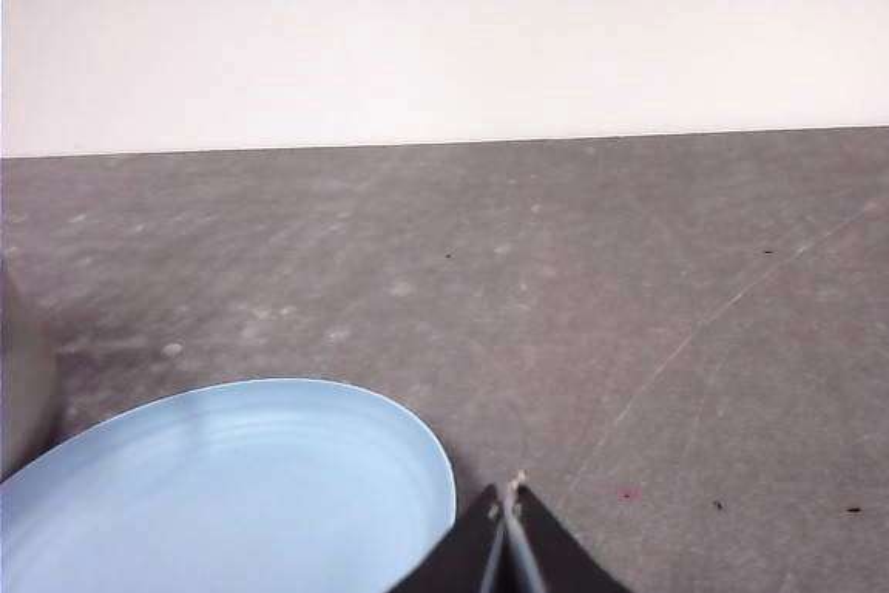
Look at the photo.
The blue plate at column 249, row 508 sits 209mm from the gripper's fingertips.
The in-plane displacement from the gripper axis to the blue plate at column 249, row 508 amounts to 112mm left and 96mm down.
